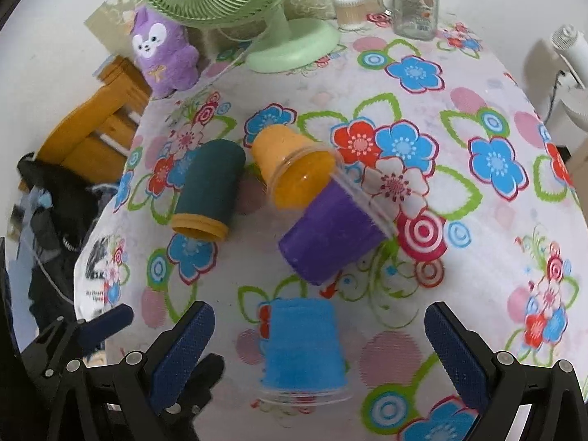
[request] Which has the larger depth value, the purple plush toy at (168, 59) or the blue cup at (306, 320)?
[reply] the purple plush toy
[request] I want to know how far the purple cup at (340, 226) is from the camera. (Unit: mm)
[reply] about 182 millimeters
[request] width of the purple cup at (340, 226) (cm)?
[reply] about 7.9 centimeters
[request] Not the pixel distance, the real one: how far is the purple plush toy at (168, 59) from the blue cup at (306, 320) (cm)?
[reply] about 49.5 centimeters
